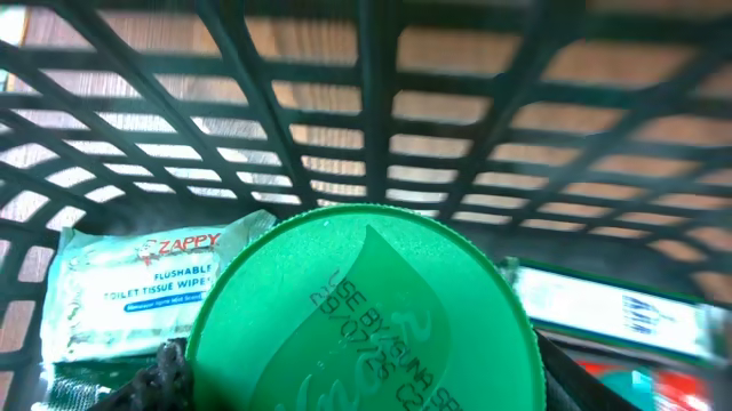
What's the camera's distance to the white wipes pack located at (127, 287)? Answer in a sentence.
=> Seen from the camera, the white wipes pack located at (127, 287) lies at a depth of 19 cm.
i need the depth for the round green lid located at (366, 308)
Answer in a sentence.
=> In camera coordinates, the round green lid located at (366, 308) has a depth of 7 cm.
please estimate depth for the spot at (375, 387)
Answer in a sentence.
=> In this image, the depth of the spot at (375, 387) is roughly 7 cm.
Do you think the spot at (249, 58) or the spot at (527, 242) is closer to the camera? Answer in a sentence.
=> Comparing the spot at (249, 58) with the spot at (527, 242), the nearer to the camera is the spot at (249, 58).
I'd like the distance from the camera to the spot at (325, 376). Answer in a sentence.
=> The spot at (325, 376) sits 7 cm from the camera.
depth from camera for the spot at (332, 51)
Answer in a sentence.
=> The estimated depth of the spot at (332, 51) from the camera is 9 cm.
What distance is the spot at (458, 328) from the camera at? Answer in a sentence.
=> Relative to the camera, the spot at (458, 328) sits at a depth of 7 cm.
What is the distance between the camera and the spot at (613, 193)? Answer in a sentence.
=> From the viewpoint of this photo, the spot at (613, 193) is 15 cm away.
